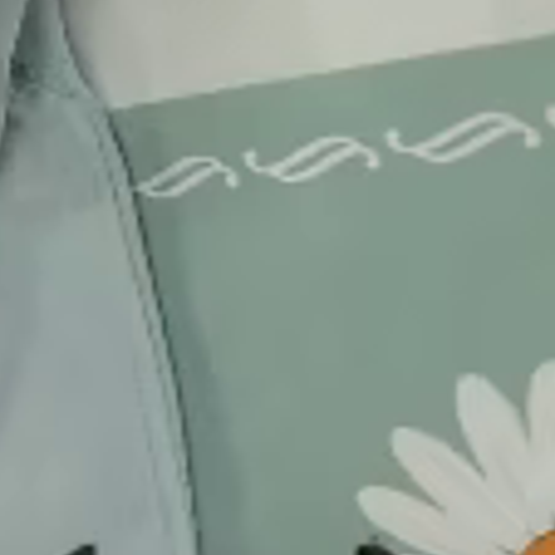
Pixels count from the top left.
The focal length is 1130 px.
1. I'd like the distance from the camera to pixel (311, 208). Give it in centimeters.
Approx. 27.4 cm.
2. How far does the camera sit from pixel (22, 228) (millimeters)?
Approx. 304 mm.
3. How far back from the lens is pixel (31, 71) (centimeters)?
Approx. 28.9 cm.
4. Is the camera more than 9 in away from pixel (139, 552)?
Yes.
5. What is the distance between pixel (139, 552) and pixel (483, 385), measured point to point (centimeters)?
Approx. 11.5 cm.
